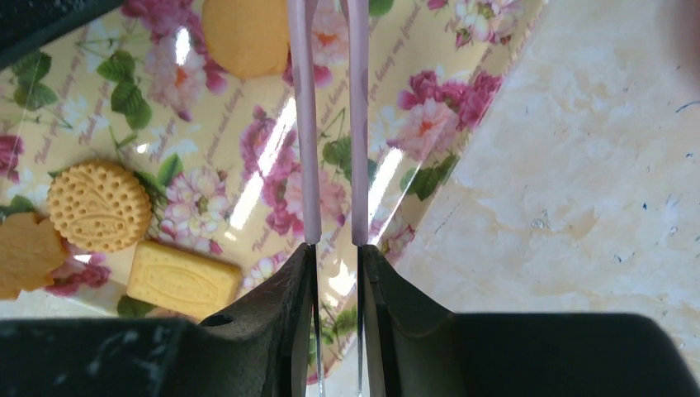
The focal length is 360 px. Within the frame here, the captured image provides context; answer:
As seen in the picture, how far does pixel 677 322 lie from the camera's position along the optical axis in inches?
8.95

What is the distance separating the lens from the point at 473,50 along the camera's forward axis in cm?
17.7

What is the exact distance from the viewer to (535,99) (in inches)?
7.39

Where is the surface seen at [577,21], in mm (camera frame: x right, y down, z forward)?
(115, -91, 179)

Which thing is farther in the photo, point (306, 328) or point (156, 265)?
point (156, 265)

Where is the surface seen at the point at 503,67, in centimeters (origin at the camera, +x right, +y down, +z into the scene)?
(7.3, -6.3, 16.7)

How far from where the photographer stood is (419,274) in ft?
0.691

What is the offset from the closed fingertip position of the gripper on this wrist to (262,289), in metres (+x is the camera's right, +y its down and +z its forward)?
(-0.019, 0.003, -0.055)

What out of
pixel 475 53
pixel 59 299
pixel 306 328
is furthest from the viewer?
pixel 59 299

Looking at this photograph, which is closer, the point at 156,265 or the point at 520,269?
the point at 156,265

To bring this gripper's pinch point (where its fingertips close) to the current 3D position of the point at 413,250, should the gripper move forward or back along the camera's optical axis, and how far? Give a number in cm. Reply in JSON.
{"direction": "forward", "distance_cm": 5.7}

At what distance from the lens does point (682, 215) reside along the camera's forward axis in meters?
0.208

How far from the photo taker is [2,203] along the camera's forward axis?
0.613 ft

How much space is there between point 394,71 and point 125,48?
0.130 m

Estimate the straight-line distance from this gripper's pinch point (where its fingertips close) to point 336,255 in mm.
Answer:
53

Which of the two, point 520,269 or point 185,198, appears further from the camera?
point 520,269

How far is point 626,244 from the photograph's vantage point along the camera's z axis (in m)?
0.212

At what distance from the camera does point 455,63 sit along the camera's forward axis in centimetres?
17.8

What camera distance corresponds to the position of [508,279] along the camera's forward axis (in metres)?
0.214

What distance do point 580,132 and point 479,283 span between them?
101 millimetres

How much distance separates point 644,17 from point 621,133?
5.8 cm

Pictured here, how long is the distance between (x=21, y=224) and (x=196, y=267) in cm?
9.0

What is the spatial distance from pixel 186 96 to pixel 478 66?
5.74 inches

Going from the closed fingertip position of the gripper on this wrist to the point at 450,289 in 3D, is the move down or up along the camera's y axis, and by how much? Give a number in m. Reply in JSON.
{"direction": "down", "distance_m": 0.032}

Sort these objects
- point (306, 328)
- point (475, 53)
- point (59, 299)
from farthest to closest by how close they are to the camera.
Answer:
point (59, 299), point (475, 53), point (306, 328)

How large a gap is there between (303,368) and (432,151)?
0.413ft

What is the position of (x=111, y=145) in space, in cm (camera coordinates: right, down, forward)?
(-12.2, -2.8, 18.0)
